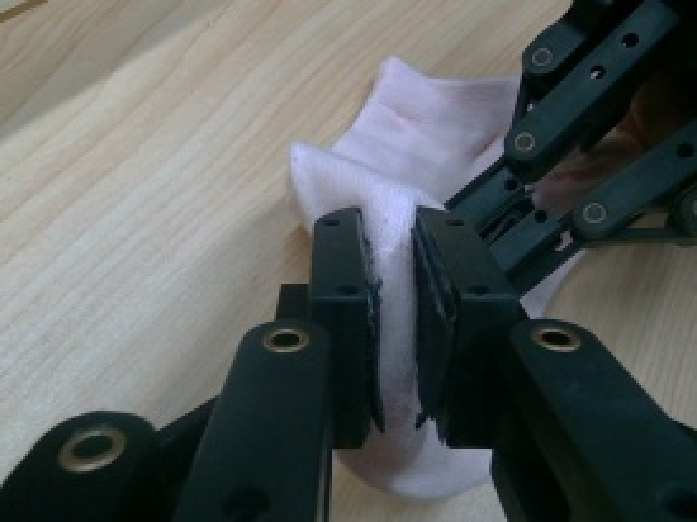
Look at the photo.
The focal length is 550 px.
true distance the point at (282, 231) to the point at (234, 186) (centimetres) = 2.2
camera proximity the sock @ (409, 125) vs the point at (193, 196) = point at (193, 196)
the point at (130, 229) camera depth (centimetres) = 15.2
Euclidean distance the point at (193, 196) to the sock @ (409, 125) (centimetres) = 8.1
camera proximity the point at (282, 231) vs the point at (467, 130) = point at (282, 231)
